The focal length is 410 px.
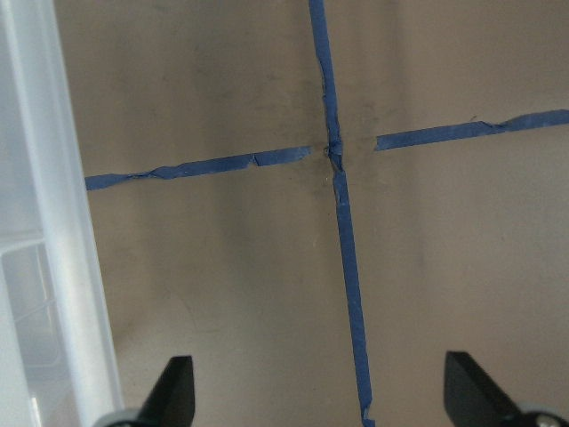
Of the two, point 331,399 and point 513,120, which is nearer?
point 513,120

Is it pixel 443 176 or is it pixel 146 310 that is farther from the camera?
pixel 146 310

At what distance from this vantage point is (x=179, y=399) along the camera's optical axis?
127mm

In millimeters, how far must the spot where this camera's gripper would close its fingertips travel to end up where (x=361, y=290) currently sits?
146

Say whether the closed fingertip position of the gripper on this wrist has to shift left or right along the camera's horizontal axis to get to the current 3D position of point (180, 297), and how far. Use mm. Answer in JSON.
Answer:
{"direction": "left", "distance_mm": 93}

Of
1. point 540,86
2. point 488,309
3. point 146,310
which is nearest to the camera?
point 540,86

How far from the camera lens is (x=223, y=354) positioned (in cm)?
31.4

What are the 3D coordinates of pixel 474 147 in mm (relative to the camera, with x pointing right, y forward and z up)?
(127, 282, 44)

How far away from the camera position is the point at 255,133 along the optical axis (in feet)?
0.959

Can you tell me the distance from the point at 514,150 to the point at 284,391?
0.241 metres

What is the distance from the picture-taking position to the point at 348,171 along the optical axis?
11.44 inches

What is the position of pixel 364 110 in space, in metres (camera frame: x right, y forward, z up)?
(0.052, 0.285, 0.069)

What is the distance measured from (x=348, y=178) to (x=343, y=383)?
154 mm

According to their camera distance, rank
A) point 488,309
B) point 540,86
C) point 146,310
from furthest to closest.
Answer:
point 146,310 → point 488,309 → point 540,86

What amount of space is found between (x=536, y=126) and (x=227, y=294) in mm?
247

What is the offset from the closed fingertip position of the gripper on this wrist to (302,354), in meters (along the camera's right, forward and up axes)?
(-0.001, 0.150, -0.048)

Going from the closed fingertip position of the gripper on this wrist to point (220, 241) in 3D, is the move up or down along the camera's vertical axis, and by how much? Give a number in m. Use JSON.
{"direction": "up", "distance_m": 0.037}

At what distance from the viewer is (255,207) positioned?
29.9cm

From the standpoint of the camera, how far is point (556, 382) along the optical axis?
29.7cm

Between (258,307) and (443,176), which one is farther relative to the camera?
(258,307)

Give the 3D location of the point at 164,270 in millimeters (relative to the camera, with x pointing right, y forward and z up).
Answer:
(-94, 310, -45)

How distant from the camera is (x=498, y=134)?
0.280 metres

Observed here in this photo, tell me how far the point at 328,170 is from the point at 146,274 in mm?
158

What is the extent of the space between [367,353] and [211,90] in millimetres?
223

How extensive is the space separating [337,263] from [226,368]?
4.67 inches

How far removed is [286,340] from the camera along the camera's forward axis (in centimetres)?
30.9

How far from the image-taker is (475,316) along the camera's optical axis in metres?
0.296
